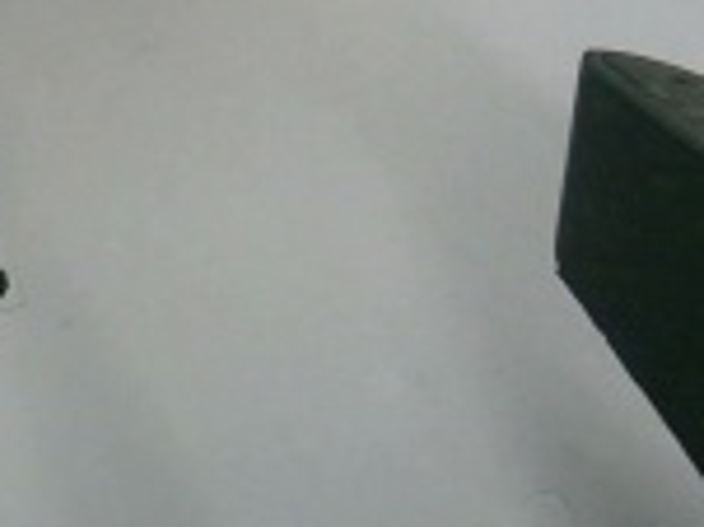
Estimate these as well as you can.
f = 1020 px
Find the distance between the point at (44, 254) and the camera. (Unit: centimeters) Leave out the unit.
19.6
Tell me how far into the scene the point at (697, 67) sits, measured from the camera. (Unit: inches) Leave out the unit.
6.5
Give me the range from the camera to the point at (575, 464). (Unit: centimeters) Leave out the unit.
14.8
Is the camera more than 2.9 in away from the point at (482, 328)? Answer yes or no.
yes
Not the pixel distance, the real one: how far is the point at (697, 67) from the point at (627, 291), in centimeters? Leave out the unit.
7.7
